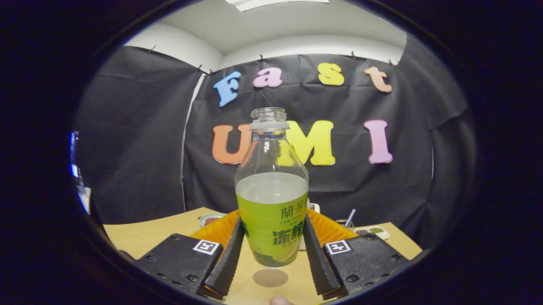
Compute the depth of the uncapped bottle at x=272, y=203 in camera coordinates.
9.2 centimeters

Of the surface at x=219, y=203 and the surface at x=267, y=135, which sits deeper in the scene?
the surface at x=219, y=203

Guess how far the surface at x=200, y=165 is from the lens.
84.5 centimeters

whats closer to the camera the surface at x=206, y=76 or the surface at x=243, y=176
the surface at x=243, y=176

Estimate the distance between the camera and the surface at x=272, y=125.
10.5 centimeters

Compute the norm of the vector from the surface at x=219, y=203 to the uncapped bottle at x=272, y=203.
84.6 centimeters

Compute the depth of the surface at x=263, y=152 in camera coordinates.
10.5 centimeters

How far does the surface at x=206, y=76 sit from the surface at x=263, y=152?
147.8 centimeters

